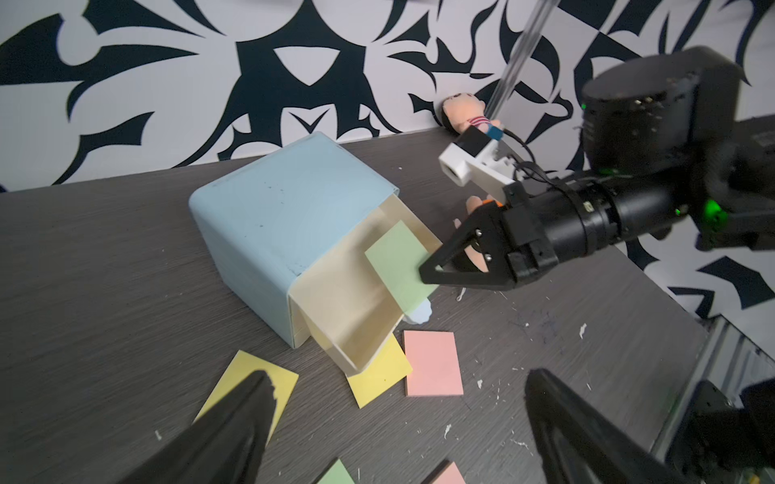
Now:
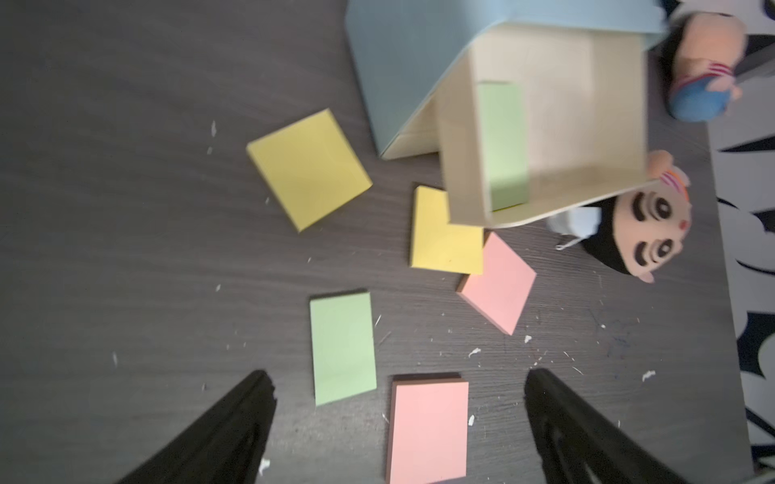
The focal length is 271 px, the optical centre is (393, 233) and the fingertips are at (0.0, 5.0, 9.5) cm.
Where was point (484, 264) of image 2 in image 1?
[411, 360]
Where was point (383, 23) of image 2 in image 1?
[244, 286]
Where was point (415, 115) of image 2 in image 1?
[292, 324]
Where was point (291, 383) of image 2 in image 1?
out of view
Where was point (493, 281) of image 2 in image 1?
[426, 366]
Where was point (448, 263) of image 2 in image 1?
[385, 382]
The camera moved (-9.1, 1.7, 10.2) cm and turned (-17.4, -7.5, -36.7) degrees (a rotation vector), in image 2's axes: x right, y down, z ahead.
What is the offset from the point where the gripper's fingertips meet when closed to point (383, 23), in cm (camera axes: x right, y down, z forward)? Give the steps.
Match in image 1: (244, 286)
Lens distortion: small, but non-square pixels can throw off triangulation
Depth by eye ≈ 19.8 cm
Right of the camera ≈ -0.8 cm
Down from the camera ≈ -14.3 cm
From the fingertips = (right, down, depth) - fingertips = (-0.8, -14.3, 19.8) - (0.0, 5.0, 9.5) = (-0.8, -19.3, 10.3) cm
If I closed now, would that point be between the fingertips? no
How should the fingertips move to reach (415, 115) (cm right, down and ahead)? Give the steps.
Match in image 1: (292, 324)
Lens distortion: small
Corrected for the turn = (292, 324) rotated by (17.4, 7.5, 36.7) degrees = (323, 180)
Disparity in x = 323 - 415 = -92 px
Pixels from centre = 323 - 393 = -70 px
Depth = (focal length × move right - pixels from centre × move ahead) / disparity = (271 × (-9.1) - (-70) × 10.2) / (-92) = (-2466.1 - (-714)) / (-92) = -1752.1 / (-92) = 19.0 cm
Right of the camera ≈ 1.5 cm
Down from the camera ≈ -7.7 cm
From the fingertips = (right, down, depth) - fingertips = (1.5, -7.7, 19.0) - (0.0, 5.0, 9.5) = (1.5, -12.7, 9.5) cm
If I closed now, would that point be between the fingertips? no
